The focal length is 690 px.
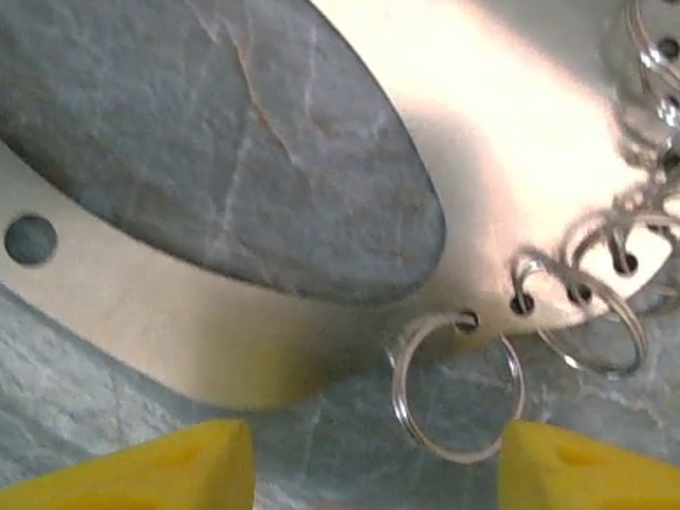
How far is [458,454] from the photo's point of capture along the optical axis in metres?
0.120

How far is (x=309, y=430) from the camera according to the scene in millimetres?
122

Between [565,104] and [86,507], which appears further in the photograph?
[565,104]

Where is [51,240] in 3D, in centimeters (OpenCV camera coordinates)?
(-5.0, -0.3, 12.1)

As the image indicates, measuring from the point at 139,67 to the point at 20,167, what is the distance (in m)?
0.027

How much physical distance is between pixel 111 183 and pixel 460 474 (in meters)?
0.079

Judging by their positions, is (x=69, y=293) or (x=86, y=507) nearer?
(x=86, y=507)

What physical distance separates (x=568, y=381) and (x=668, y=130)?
1.81 inches

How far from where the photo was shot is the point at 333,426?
12.2cm

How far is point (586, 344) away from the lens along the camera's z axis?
0.117 m

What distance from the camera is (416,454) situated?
12.1 cm

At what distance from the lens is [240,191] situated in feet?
0.389

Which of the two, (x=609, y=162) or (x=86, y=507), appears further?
(x=609, y=162)

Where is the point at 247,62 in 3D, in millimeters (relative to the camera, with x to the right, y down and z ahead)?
(-16, -33, 116)

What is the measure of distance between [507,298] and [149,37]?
0.076 meters

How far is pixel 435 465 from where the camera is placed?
0.398 feet

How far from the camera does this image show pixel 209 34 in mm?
116

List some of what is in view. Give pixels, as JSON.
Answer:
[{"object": "keyring", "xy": [638, 44]}]
